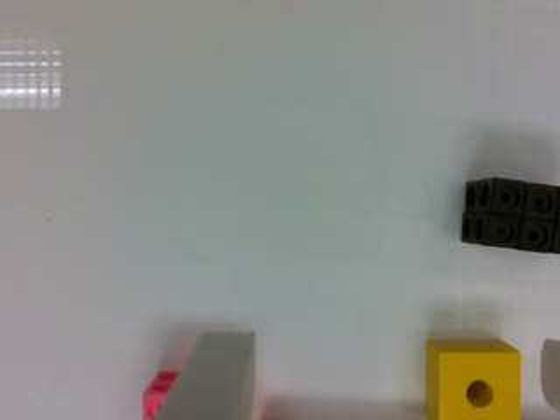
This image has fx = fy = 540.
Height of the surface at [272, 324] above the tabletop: 0.000m.
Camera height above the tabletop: 0.344m.
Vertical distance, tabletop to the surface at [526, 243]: 0.030m.
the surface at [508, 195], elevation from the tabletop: 0.031m.
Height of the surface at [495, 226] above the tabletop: 0.031m.
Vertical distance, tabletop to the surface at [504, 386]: 0.026m.
